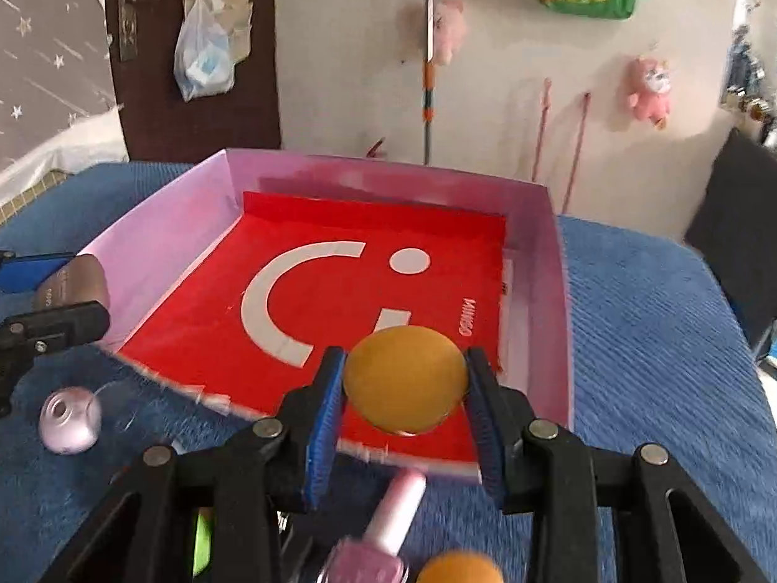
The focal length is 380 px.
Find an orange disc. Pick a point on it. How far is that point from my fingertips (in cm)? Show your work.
Where the fingertips would meet: at (406, 365), depth ≈ 12.9 cm
Orange disc: at (403, 374), depth ≈ 10.9 cm
Forward = object depth - fingertip depth = 10.9 - 12.9 = -2.0 cm
Right of the fingertips ≈ -0.1 cm
Down from the fingertips ≈ -0.3 cm
Total distance = √(forward² + right² + down²) = √((-2.0)² + (-0.1)² + (-0.3)²) = 2.0 cm
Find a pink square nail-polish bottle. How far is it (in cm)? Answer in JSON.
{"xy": [362, 577], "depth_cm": 11.8}
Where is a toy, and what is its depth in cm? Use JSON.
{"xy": [649, 102], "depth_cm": 100.7}
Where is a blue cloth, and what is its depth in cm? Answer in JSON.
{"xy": [663, 363], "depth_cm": 23.0}
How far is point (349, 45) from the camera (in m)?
1.26
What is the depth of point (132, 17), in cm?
64.0
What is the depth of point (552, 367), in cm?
17.6
